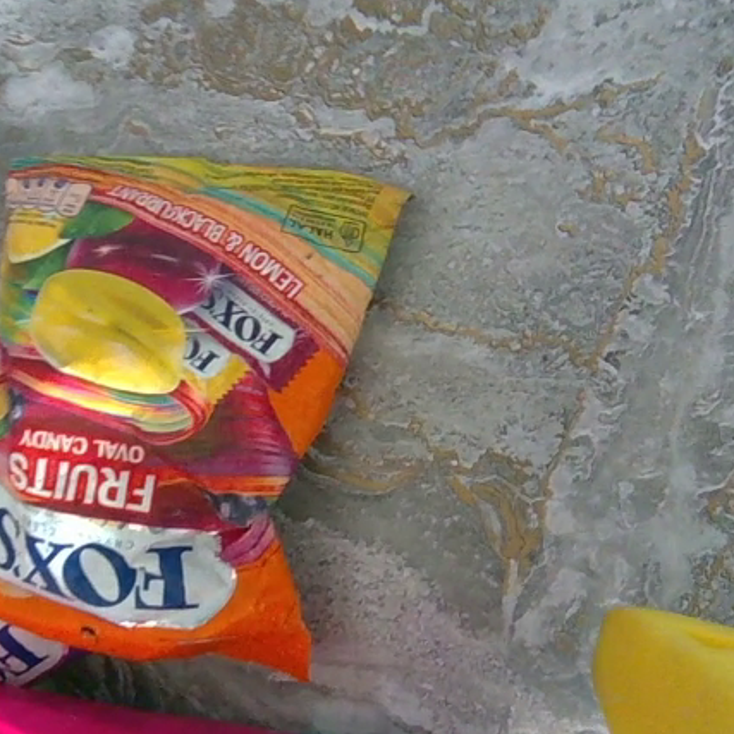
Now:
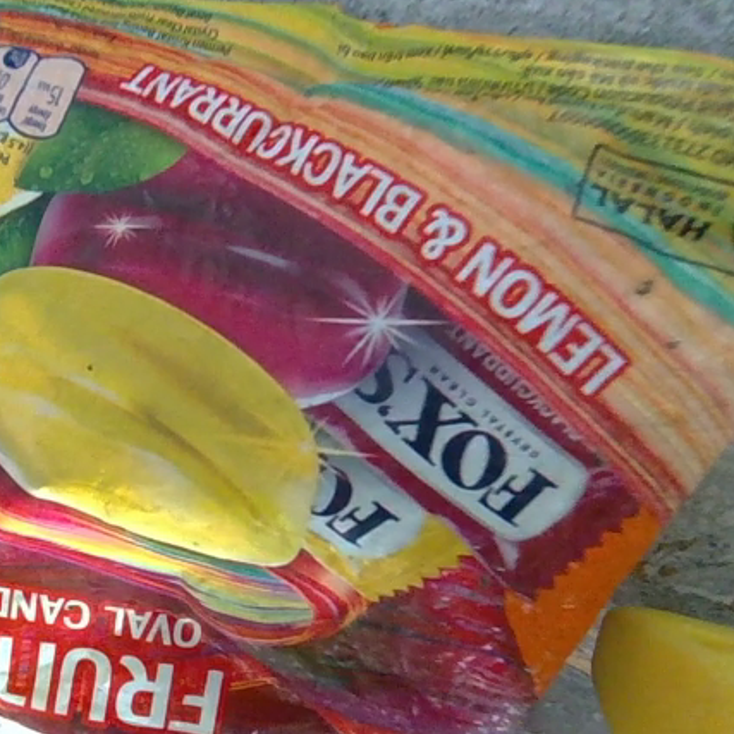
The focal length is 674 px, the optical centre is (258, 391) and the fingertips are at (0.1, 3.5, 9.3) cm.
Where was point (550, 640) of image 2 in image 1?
[293, 416]
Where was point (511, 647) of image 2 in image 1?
[275, 418]
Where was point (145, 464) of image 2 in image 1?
[113, 348]
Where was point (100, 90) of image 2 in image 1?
[98, 195]
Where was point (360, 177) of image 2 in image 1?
[203, 223]
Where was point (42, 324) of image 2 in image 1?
[68, 294]
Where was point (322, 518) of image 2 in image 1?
[188, 360]
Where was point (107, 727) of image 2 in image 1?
[93, 507]
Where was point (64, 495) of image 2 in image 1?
[76, 369]
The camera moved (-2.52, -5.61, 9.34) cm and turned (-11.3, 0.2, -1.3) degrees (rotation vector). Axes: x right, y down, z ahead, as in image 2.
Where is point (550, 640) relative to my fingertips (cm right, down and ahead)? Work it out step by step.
Same point in image 1: (293, 416)
Lens distortion: small
Without the rotation = (293, 416) rotated by (11.3, -0.2, 1.3) degrees = (292, 283)
Shift in y = 283 - 640 = -357 px
Pixels from centre = 283 - 391 = -108 px
Depth = (focal length * move down - pixels from centre * move ahead) / shift = (674 * (-5.61) - (-108) * 9.34) / (-357) = (-3781.14 - (-1008.72)) / (-357) = -2772.42 / (-357) = 7.8 cm
Right of the camera = (x - centre x) * depth / focal length = (550 - 258) * 7.8 / 674 = 3.4 cm
Down from the camera = (y - centre y) * depth / focal length = (640 - 391) * 7.8 / 674 = 2.9 cm
From the fingertips = (right, down, depth) - fingertips = (3.4, 2.9, 7.8) - (0.1, 3.5, 9.3) = (3.3, -0.6, -1.5) cm
Would the fingertips close on that exact spot? maybe
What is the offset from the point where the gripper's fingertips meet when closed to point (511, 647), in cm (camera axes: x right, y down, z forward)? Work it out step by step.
Same point in image 1: (275, 418)
Lens distortion: small
Without the rotation = (275, 418) rotated by (11.3, -0.2, 1.3) degrees = (274, 285)
Shift in y = 285 - 647 = -362 px
Pixels from centre = 285 - 391 = -106 px
Depth = (focal length * move down - pixels from centre * move ahead) / shift = (674 * (-5.61) - (-106) * 9.34) / (-362) = (-3781.14 - (-990.04)) / (-362) = -2791.1 / (-362) = 7.7 cm
Right of the camera = (x - centre x) * depth / focal length = (511 - 258) * 7.7 / 674 = 2.9 cm
Down from the camera = (y - centre y) * depth / focal length = (647 - 391) * 7.7 / 674 = 2.9 cm
From the fingertips = (right, down, depth) - fingertips = (2.9, 2.9, 7.7) - (0.1, 3.5, 9.3) = (2.8, -0.6, -1.6) cm
Would the fingertips close on that exact spot? maybe
